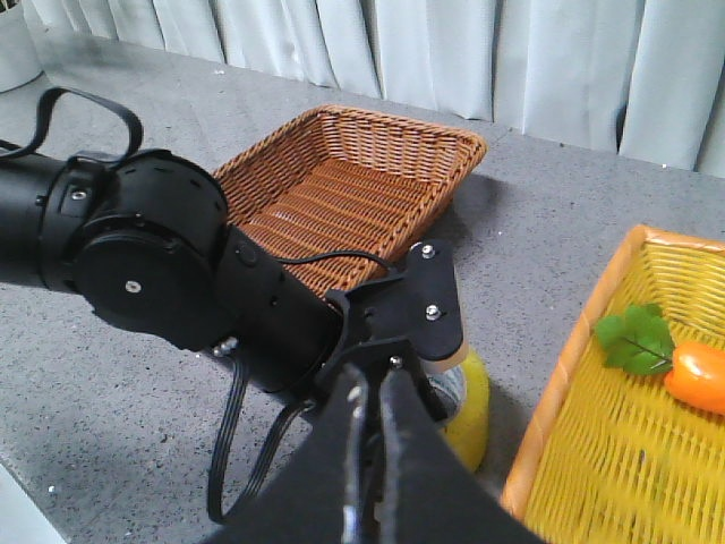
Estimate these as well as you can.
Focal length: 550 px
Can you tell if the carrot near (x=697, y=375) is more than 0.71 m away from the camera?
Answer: No.
